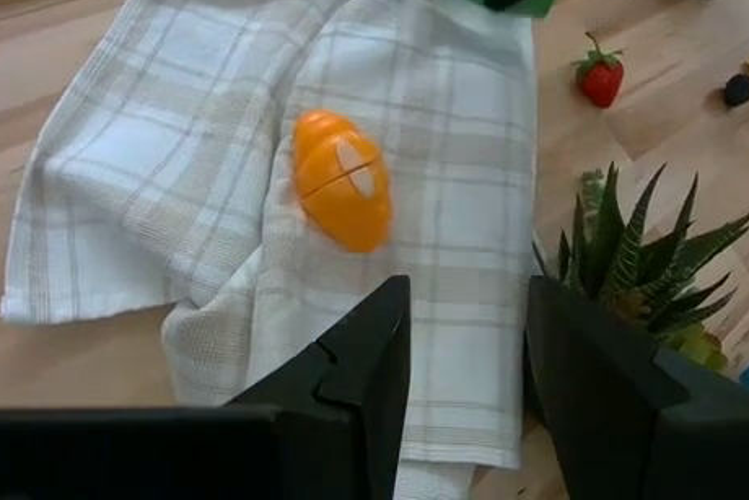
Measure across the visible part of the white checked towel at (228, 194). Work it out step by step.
Physical span ≈ 25.4 cm
Edge pixels: (24, 180), (532, 215)
Span in the image = √((532 - 24)² + (215 - 180)²) = 509 px
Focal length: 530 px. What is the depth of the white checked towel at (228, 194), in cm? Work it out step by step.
Depth = focal length × physical span / span in the image = 530 × 25.4 / 509 = 26.4 cm
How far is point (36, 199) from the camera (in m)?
0.246
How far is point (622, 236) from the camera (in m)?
0.239
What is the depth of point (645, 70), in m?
0.425
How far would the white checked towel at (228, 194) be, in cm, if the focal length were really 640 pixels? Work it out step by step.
Depth = focal length × physical span / span in the image = 640 × 25.4 / 509 = 31.9 cm
